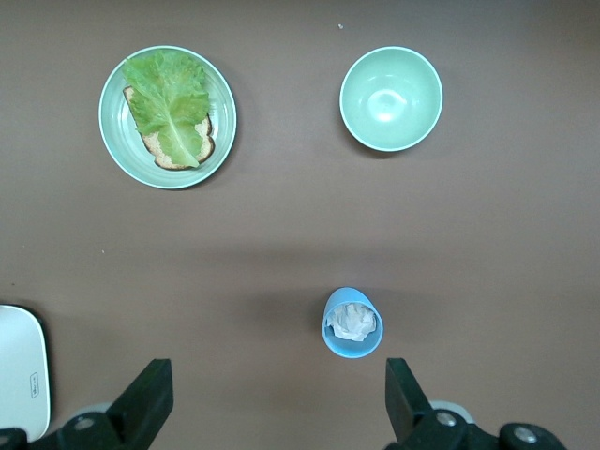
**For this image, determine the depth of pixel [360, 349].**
48.6 centimetres

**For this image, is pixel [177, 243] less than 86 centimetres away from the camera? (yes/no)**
yes

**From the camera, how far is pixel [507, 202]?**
54.2 centimetres

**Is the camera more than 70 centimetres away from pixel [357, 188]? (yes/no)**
no

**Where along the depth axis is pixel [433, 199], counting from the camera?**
54.4 centimetres

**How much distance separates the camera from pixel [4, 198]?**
56.3 centimetres

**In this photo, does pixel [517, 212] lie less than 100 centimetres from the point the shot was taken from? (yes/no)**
yes

